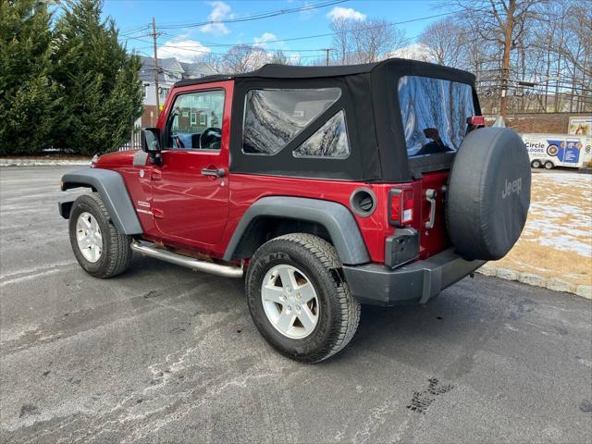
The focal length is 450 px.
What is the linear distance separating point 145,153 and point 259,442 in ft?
9.65

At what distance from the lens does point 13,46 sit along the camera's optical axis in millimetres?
17344

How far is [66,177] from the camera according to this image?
501 cm

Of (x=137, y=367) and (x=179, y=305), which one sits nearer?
(x=137, y=367)

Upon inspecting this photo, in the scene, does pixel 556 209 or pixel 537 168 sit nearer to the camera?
pixel 556 209

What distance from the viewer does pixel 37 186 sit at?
12.1 meters

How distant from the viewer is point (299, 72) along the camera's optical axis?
3.15 meters

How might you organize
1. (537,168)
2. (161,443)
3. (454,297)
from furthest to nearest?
(537,168), (454,297), (161,443)

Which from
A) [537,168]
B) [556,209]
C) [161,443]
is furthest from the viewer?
[537,168]

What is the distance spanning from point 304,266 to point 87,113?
2113cm

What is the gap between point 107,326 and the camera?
3701mm

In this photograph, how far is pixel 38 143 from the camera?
1958cm

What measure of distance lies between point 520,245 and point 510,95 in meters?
31.5

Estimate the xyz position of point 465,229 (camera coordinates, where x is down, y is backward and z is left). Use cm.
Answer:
(5, -299, -114)

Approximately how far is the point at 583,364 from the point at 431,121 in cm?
209

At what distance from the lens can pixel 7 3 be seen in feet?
59.5

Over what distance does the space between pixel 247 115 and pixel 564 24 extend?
45.9m

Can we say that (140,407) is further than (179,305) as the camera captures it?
No

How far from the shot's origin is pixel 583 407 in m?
2.73

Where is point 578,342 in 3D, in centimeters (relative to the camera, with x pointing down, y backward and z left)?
(97, -360, -227)

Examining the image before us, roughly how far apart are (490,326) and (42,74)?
65.8 ft

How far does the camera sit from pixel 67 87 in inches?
802

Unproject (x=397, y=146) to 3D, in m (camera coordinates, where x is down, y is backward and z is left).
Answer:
(-0.47, -2.81, -0.64)
